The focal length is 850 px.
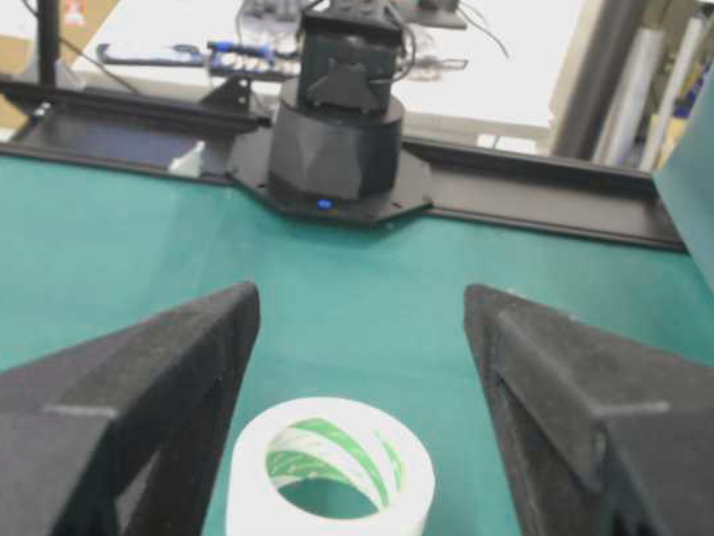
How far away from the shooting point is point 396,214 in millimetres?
784

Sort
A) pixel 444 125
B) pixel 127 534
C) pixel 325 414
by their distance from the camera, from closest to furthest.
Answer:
pixel 127 534 < pixel 325 414 < pixel 444 125

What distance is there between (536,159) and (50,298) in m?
0.563

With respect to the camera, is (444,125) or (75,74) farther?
(444,125)

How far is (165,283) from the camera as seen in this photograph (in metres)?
0.648

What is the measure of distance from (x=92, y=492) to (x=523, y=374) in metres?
0.060

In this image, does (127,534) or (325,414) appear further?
(325,414)

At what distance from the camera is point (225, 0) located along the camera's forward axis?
1656 mm

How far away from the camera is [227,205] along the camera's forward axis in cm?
77.0

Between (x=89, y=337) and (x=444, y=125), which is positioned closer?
(x=89, y=337)

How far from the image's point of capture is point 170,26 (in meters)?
1.460

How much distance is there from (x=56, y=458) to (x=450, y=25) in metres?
1.656

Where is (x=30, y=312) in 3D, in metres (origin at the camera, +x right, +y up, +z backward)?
(-0.224, -0.031, -0.590)

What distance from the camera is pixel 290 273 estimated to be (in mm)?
692

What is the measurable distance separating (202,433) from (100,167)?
703 millimetres

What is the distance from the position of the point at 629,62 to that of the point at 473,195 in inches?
97.41

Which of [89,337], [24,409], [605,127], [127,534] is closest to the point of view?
[24,409]

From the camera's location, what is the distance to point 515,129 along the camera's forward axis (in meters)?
1.273

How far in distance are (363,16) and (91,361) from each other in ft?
2.136

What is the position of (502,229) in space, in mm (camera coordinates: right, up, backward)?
(142, 37, -831)

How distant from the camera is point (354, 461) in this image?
18.48 inches

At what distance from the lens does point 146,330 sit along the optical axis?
0.120m

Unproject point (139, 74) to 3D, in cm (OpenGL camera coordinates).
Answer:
(-31.2, 27.8, -123.2)
